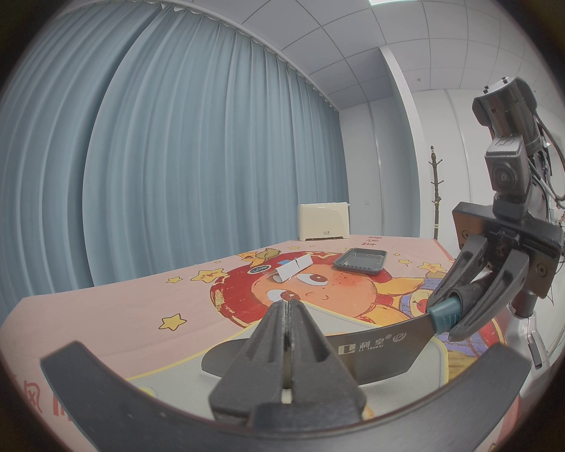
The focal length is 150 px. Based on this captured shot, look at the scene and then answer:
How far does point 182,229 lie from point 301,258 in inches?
29.63

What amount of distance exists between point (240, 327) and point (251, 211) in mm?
1011

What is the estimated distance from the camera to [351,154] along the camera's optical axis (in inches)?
102.68

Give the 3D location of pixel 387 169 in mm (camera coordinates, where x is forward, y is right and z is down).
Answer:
(2219, 1795, -949)

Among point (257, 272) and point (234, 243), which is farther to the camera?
point (234, 243)

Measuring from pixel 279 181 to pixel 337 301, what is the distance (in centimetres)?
125.4

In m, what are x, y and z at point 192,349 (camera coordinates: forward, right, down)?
(0.115, -0.092, 0.127)

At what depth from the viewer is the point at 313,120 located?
1832 mm

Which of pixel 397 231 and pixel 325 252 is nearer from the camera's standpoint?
pixel 325 252

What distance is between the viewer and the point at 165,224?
27.21 inches

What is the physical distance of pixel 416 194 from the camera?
6.206 feet

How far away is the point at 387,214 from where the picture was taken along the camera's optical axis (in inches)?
90.84

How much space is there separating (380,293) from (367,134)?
311.5 cm

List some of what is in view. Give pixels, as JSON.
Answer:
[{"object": "blade", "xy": [377, 354]}]

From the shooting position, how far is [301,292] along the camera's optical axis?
238mm

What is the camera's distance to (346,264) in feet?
1.087

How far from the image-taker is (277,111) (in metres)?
1.305

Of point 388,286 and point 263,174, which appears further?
point 263,174
